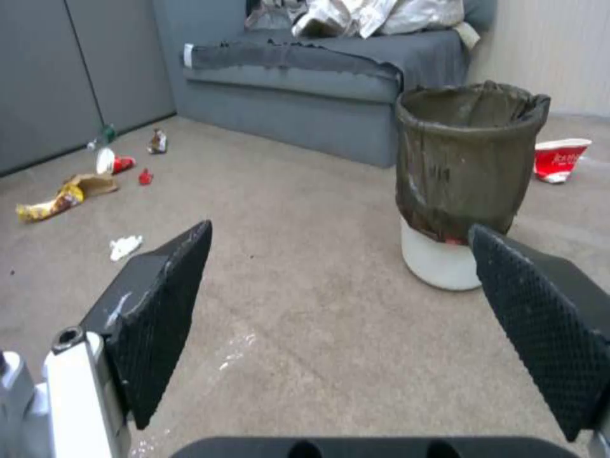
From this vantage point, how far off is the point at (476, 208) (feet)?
1.7 ft
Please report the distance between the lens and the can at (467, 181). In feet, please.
1.7 ft
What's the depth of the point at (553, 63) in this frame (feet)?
4.3 ft
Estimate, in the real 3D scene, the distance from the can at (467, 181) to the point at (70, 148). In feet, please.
5.8 ft
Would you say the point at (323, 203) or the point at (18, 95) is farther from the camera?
the point at (18, 95)
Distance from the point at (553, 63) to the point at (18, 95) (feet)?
7.5 ft
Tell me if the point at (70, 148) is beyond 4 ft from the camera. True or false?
true
